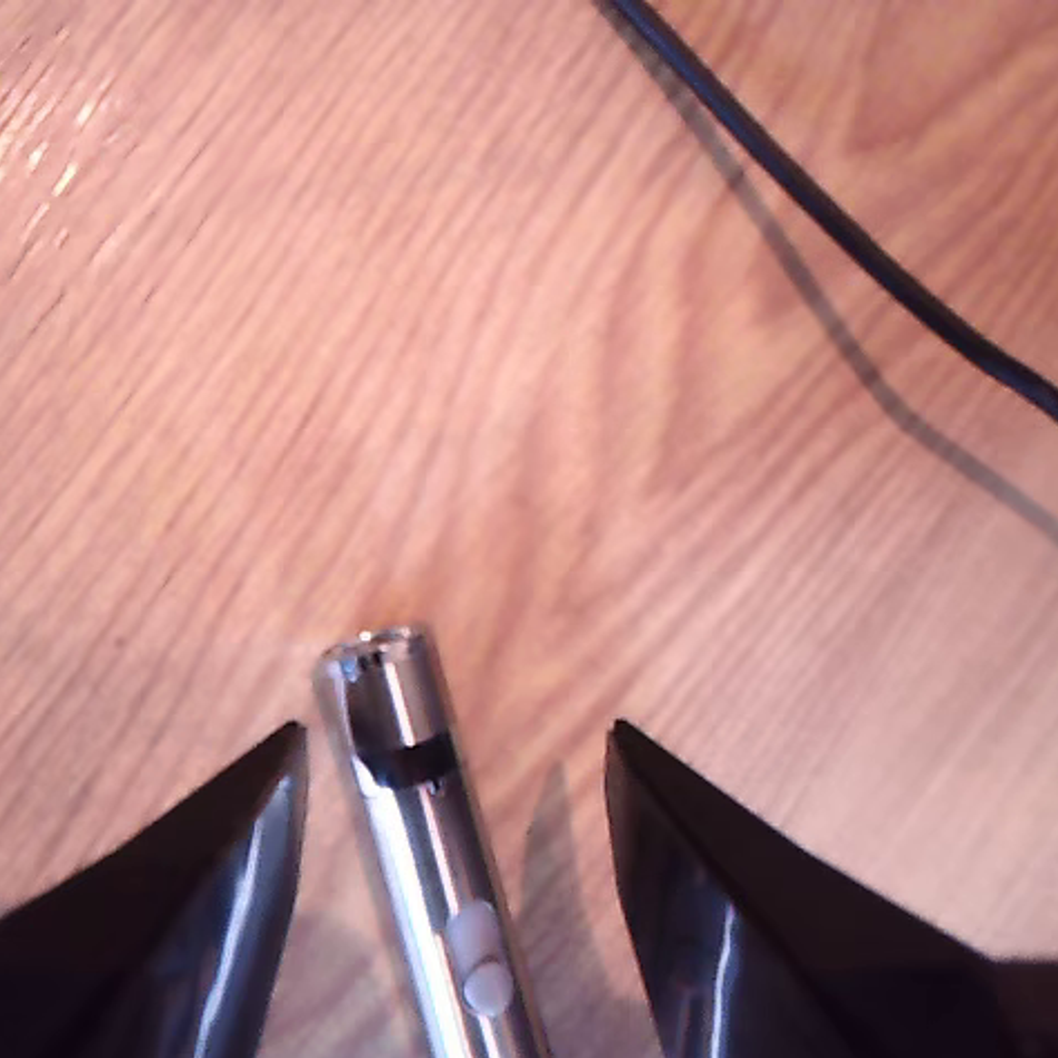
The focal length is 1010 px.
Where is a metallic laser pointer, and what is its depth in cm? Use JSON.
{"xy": [422, 860], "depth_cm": 13.8}
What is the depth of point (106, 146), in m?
0.142
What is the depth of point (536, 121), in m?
0.162
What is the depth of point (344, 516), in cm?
15.1
